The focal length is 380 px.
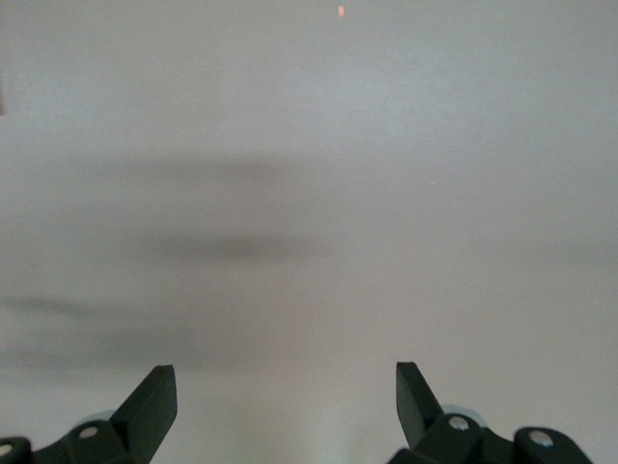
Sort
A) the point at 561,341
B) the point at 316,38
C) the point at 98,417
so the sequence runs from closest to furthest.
the point at 316,38 < the point at 561,341 < the point at 98,417

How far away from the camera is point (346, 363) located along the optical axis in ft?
1.801

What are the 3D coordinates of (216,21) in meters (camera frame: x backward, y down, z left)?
(-0.427, -0.244, 0.109)

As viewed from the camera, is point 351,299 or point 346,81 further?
point 351,299

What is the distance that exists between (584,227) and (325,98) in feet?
1.245

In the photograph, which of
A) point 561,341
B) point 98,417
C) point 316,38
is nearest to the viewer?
point 316,38

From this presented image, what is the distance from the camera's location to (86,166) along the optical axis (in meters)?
0.474

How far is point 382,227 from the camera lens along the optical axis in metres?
0.492

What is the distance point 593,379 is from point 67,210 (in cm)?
78.6

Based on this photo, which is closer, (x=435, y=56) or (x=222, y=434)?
(x=435, y=56)

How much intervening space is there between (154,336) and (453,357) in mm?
436

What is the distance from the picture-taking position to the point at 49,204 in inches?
19.18

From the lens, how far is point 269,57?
437 mm

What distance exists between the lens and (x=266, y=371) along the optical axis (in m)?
0.554

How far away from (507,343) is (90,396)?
24.83 inches

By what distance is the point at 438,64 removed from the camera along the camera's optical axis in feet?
1.436

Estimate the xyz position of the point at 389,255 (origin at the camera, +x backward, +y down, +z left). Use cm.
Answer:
(-50.3, 3.0, -10.5)

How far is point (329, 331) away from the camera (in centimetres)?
53.4

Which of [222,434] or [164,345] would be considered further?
[222,434]

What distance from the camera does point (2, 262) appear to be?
1.674 ft

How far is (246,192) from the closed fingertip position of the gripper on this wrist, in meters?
0.344

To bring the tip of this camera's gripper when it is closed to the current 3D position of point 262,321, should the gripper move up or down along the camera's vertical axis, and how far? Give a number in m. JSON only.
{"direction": "down", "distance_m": 0.065}

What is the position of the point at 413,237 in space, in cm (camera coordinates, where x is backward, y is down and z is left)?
(-49.6, 0.5, -13.6)

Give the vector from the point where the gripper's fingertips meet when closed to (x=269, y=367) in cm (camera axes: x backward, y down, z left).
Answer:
(-38.8, 13.9, 5.1)

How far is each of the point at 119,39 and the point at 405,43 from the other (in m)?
0.334

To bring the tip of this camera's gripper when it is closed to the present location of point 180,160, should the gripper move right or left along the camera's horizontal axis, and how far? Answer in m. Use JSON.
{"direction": "left", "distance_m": 0.155}

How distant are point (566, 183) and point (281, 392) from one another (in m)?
0.489
